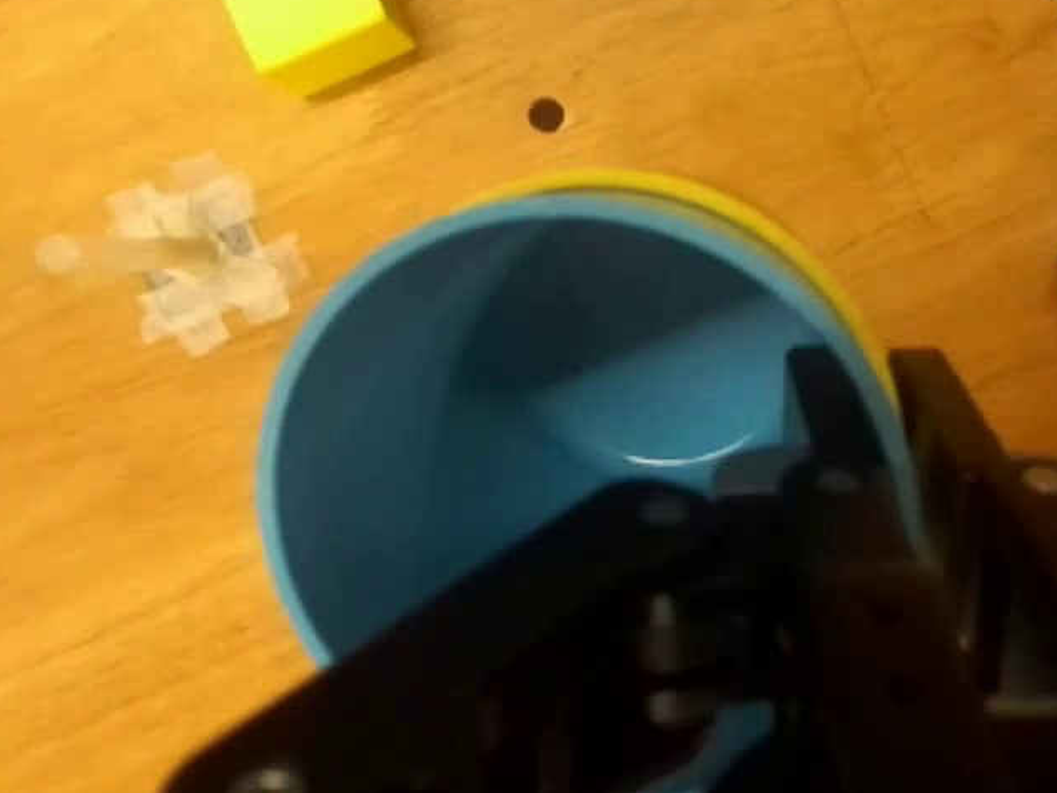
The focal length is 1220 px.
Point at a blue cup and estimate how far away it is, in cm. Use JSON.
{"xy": [536, 359], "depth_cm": 20.4}
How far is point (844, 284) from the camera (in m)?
0.32
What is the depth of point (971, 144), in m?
0.32
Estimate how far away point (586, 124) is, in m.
0.32
